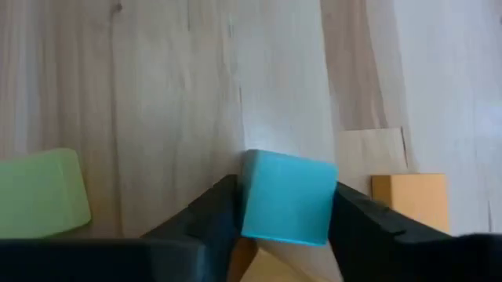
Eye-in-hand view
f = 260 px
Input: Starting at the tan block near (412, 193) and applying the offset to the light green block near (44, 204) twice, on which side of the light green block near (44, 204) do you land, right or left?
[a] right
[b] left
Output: [b]
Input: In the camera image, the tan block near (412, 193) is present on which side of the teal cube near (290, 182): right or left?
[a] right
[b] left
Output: [a]
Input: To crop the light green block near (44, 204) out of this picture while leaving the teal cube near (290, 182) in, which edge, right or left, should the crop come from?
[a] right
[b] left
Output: [b]
